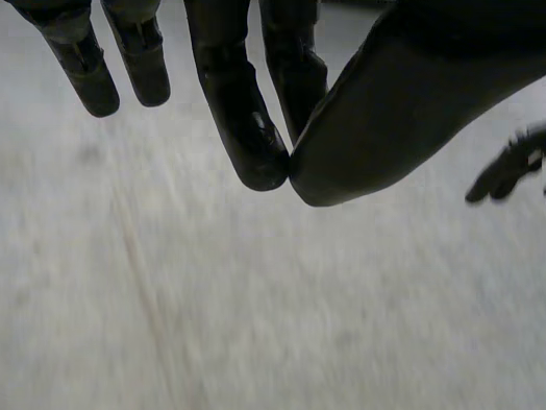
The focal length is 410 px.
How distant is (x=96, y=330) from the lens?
59.1cm

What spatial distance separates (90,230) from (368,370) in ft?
1.751

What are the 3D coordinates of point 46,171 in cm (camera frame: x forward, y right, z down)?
(73.5, -40.6, -5.9)

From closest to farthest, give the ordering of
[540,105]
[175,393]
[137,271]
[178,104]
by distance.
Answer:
[175,393], [137,271], [178,104], [540,105]

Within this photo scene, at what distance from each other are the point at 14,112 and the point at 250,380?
67.2 cm

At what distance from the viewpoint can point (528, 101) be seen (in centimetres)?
168.1

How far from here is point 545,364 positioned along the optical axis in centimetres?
83.3

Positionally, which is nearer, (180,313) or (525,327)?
(180,313)

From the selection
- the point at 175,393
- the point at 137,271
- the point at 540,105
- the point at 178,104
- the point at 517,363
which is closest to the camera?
the point at 175,393

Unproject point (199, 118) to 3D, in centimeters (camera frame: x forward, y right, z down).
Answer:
(95.9, -17.0, -20.0)

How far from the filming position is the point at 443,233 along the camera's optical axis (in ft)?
3.240

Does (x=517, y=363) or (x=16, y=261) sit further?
(x=517, y=363)

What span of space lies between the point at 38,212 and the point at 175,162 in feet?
0.902

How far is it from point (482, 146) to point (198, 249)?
3.383 ft

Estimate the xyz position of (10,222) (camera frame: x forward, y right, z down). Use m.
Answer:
(0.652, -0.419, 0.029)

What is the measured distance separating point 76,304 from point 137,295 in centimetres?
8.7

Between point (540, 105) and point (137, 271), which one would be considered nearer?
point (137, 271)

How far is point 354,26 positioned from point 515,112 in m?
0.701

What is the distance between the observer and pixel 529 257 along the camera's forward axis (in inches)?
40.91

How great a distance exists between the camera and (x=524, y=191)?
4.026ft

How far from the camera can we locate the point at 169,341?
0.616 m

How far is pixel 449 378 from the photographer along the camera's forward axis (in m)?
0.737

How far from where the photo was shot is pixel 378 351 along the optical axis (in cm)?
72.4
